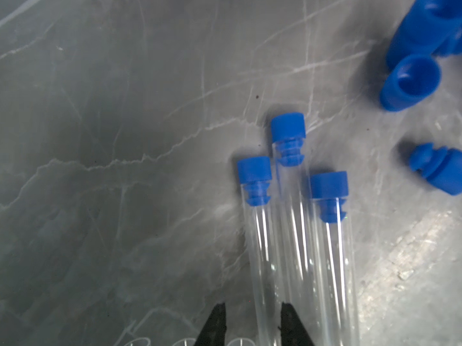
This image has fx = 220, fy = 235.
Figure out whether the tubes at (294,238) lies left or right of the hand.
Right
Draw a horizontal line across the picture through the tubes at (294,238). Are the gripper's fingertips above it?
No
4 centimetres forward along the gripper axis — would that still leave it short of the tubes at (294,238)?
No
